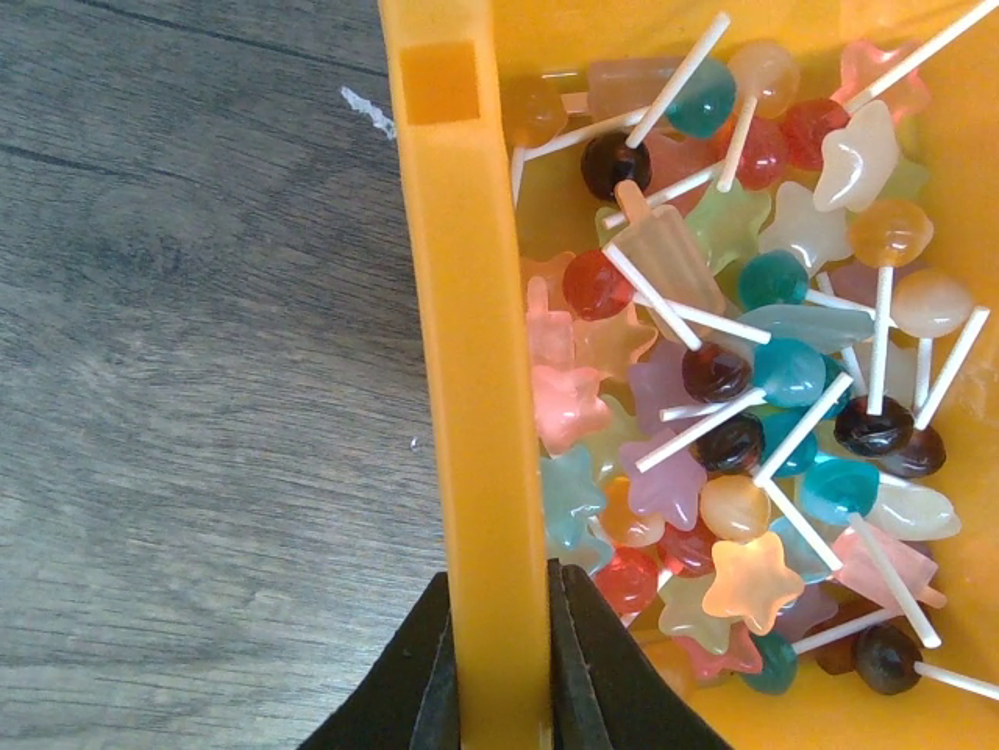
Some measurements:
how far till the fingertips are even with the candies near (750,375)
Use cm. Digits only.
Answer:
4.0
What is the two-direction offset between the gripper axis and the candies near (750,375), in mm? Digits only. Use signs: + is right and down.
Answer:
48, -21
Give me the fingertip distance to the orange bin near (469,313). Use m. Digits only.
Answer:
0.054
